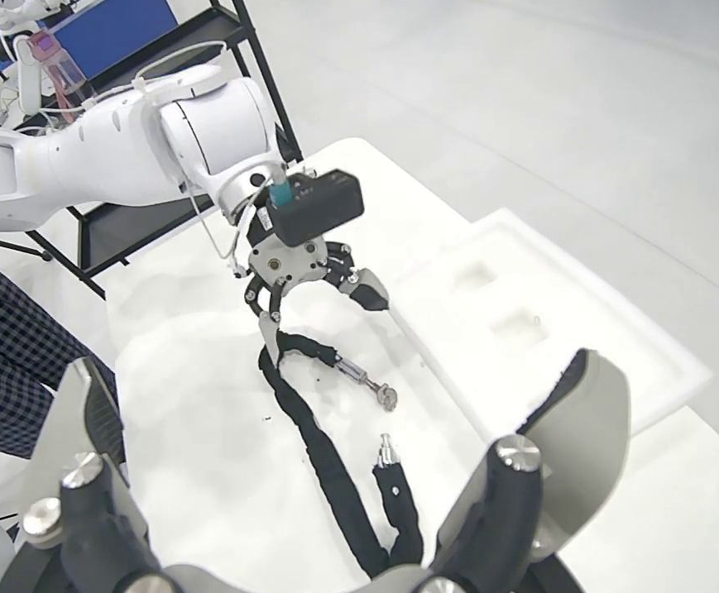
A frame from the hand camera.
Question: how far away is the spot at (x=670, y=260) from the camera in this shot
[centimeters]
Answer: 118.3 centimeters

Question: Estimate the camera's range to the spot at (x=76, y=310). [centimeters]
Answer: 163.4 centimeters

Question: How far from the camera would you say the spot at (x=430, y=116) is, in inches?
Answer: 73.7 inches

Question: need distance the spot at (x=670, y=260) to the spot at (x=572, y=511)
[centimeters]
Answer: 139.3 centimeters

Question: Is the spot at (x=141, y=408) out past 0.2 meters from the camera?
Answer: yep

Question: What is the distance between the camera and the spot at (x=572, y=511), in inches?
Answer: 3.1 inches

